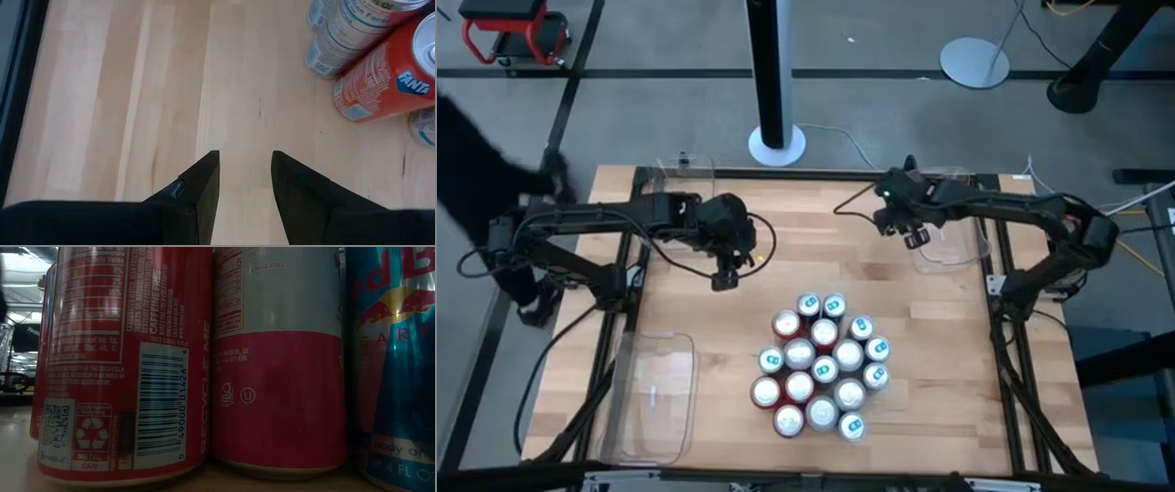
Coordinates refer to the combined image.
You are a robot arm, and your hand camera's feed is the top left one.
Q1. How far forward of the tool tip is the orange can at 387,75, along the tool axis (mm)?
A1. Still 76 mm.

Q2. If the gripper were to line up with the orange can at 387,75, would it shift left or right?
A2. It's right for the orange can at 387,75.

